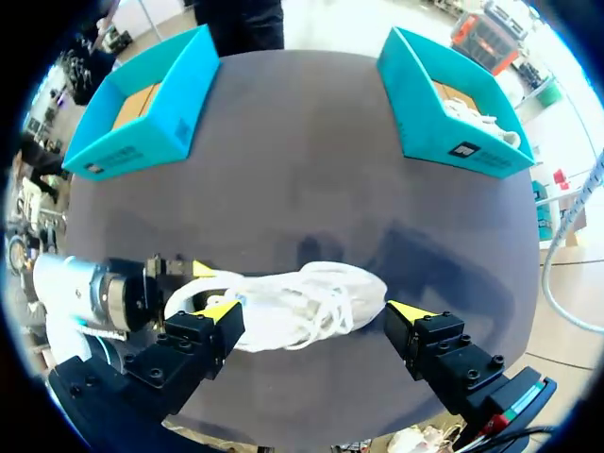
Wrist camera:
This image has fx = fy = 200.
Input: What is the direct line distance between point (317, 377) and point (391, 199)? (Unit: inches) Round it.
Output: 13 inches
Input: Point (369, 285) vs point (412, 229), which is nearer the lens?
Output: point (369, 285)
Input: How far is point (382, 335) located from point (216, 253)? (Unit: inches) Round it.
Output: 12 inches
Input: Report the depth value at point (382, 335). (Unit: inches) Round it.
Output: 12 inches
Input: How far back from the lens is point (391, 199)? (Unit: inches) Round it.
Output: 13 inches
Input: Please estimate how far point (412, 229) lies from point (369, 285). (Unit: inches) Round it.
Output: 6 inches
Input: What is the depth value of point (174, 286)? (Unit: inches) Round it.
Output: 11 inches
Input: How far into the scene is point (216, 253), counting from the camera? (Unit: inches) Round it.
Output: 11 inches
